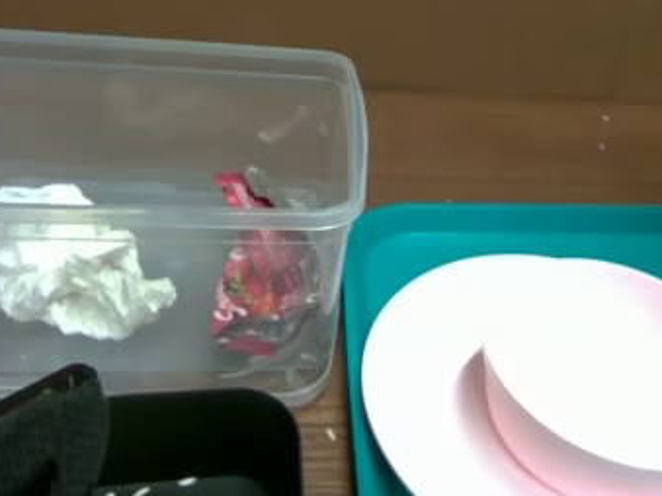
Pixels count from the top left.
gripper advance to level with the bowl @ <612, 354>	18 cm
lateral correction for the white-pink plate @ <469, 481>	right
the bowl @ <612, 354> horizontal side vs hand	right
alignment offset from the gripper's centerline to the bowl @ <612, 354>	right: 10 cm, down: 15 cm
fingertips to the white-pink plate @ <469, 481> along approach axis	10 cm
